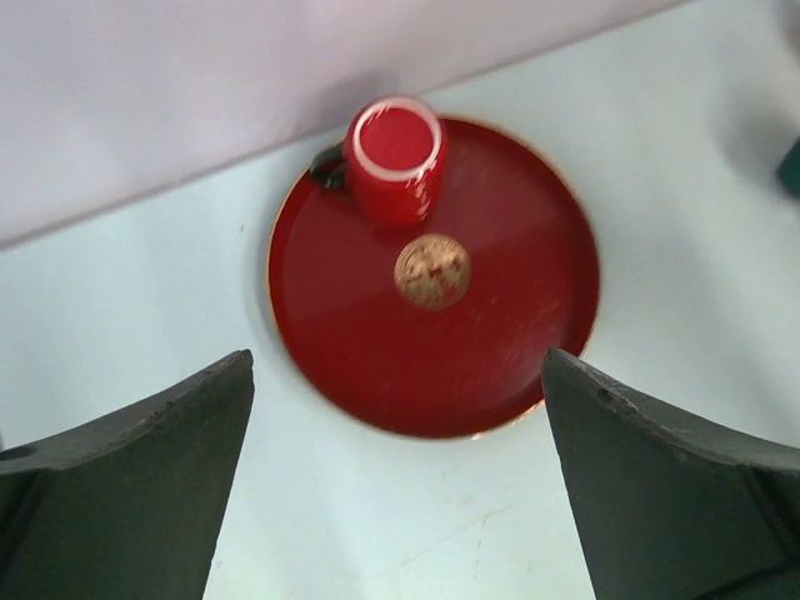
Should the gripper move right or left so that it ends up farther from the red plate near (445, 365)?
left

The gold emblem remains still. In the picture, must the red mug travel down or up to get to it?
down

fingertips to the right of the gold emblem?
nope

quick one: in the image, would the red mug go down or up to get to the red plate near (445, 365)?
down

